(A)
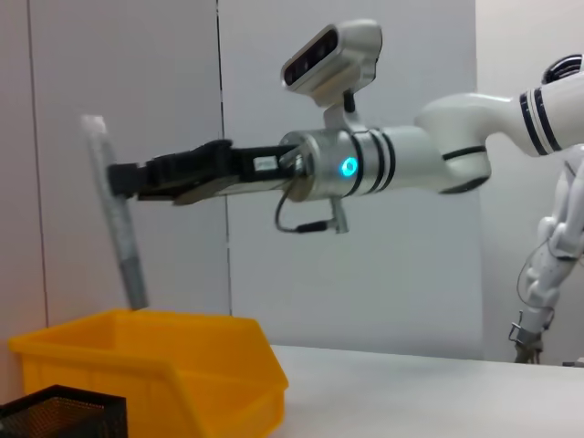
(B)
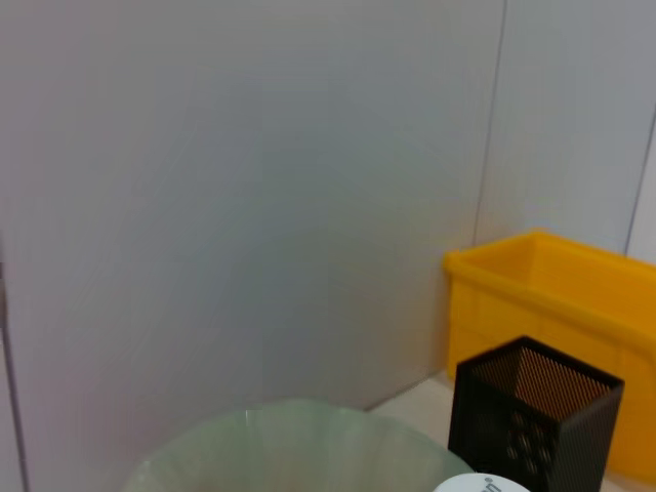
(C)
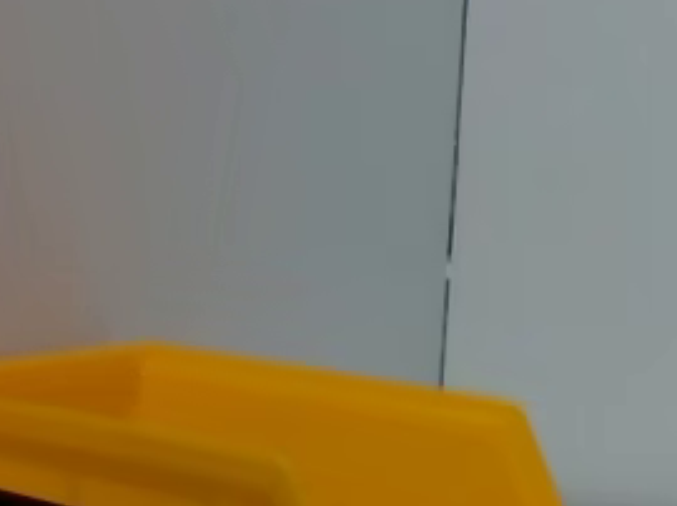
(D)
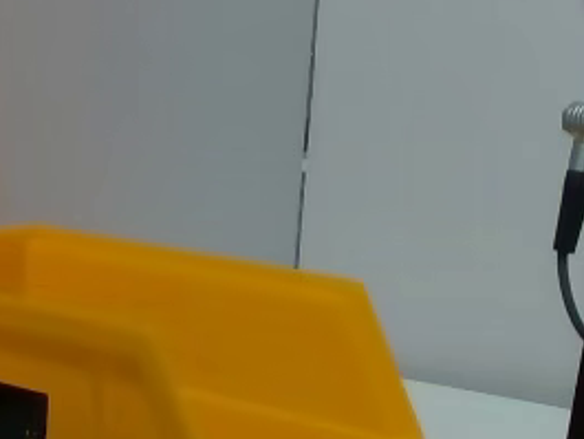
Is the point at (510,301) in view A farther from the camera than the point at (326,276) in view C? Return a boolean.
true
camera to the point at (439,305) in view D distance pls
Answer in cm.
approx. 92 cm
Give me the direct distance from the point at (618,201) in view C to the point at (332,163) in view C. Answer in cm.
approx. 19 cm
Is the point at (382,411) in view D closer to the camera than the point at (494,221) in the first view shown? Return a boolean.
true
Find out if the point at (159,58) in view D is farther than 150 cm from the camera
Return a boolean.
false
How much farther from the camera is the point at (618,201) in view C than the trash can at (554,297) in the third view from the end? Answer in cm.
43 cm
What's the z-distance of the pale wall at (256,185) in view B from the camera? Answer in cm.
approx. 38 cm
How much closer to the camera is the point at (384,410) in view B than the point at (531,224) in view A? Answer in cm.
191 cm
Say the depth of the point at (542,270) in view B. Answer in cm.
approx. 62 cm
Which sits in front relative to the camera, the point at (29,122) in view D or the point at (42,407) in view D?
the point at (42,407) in view D
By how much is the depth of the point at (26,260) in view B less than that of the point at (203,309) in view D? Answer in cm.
29 cm
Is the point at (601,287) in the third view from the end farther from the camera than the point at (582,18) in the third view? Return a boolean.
false
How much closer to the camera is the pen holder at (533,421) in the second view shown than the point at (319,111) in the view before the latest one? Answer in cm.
46 cm
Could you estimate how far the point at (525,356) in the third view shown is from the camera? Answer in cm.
approx. 93 cm
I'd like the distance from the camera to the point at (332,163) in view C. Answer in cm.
approx. 82 cm
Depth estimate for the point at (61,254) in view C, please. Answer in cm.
approx. 64 cm
